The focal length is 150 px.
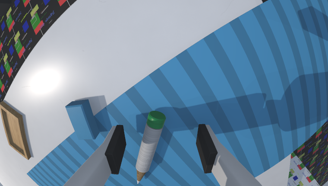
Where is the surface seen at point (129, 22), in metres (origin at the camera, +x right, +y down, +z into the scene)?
(-0.030, -0.063, 0.121)

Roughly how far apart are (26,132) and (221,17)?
0.321 m

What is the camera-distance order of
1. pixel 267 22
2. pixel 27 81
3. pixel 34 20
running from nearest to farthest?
1. pixel 267 22
2. pixel 27 81
3. pixel 34 20

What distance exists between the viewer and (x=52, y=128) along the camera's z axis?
16.4 cm

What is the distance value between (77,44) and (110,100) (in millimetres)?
67

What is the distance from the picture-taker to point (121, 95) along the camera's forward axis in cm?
14.4

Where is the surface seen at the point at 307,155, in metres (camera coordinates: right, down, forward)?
(2.100, 0.890, 1.341)

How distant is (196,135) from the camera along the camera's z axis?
0.156 m

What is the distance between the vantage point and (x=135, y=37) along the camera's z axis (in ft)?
0.412

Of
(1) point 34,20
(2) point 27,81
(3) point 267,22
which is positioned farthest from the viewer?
(1) point 34,20

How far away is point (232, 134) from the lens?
155 millimetres

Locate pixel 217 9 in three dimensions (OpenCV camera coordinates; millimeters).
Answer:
(47, -74, 115)

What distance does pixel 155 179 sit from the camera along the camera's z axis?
0.184 m

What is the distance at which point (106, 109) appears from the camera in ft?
0.490

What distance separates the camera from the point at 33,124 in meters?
0.166

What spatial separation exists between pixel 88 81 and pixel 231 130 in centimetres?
16.3

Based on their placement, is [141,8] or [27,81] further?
[27,81]

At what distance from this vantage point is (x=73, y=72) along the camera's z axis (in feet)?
0.452

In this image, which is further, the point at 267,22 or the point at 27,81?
the point at 27,81

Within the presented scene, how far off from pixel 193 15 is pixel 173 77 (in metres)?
0.059

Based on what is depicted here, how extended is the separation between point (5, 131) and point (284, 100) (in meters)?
0.454

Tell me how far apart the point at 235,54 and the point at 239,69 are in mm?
15

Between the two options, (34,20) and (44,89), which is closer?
(44,89)
